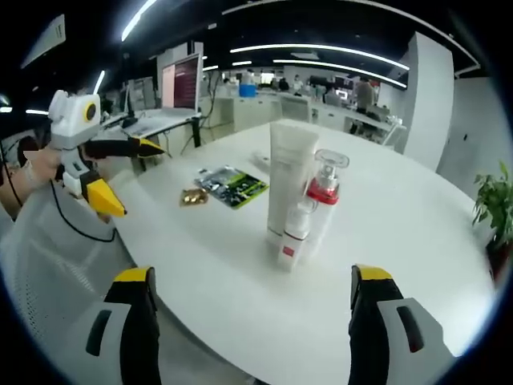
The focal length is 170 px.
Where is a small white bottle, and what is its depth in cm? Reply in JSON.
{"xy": [296, 232], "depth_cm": 18.1}
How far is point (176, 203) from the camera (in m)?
0.358
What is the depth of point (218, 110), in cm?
336.5
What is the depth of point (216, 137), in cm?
301.5
